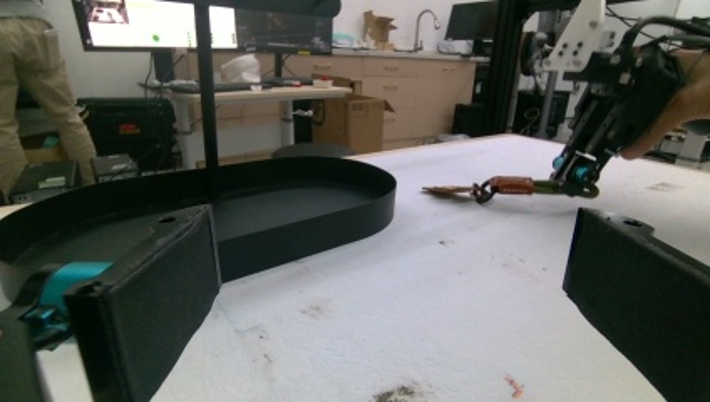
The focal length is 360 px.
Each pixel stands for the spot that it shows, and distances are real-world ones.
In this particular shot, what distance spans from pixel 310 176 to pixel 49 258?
0.239 m

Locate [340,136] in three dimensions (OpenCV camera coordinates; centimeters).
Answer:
(-9.6, -42.5, 240.1)

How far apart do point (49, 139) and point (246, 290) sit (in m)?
2.448

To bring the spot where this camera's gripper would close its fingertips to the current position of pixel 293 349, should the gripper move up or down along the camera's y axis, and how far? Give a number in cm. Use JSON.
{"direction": "down", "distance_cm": 6.8}

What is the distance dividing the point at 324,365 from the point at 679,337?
0.144 m

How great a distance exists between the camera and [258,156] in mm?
2053

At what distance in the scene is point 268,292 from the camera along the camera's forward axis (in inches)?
8.96

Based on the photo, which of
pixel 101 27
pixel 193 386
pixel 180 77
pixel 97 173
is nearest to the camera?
pixel 193 386

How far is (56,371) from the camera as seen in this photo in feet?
0.560

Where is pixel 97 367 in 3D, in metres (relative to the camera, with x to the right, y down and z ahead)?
(-0.038, 0.025, 0.054)

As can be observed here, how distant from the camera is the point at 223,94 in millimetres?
1381

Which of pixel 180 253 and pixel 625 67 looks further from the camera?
pixel 625 67

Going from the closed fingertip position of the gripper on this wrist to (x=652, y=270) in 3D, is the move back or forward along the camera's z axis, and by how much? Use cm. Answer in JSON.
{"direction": "back", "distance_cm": 4.5}

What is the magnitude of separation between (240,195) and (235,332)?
0.202m

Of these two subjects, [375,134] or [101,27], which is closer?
[101,27]

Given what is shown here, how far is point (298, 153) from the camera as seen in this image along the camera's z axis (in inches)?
51.60

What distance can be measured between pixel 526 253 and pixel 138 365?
0.923 feet

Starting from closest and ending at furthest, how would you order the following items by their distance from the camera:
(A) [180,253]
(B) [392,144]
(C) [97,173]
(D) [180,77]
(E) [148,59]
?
(A) [180,253], (C) [97,173], (D) [180,77], (E) [148,59], (B) [392,144]

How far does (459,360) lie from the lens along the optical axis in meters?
0.179

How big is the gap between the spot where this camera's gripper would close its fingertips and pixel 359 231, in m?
0.180

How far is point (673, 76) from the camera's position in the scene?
306 mm

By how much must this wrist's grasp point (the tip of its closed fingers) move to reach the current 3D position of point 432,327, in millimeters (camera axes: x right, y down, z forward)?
(34, 63, 88)

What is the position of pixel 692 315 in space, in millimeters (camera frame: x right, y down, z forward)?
(57, 19, 61)

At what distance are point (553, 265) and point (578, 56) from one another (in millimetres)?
193

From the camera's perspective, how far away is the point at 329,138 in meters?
2.505

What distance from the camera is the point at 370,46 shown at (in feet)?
9.647
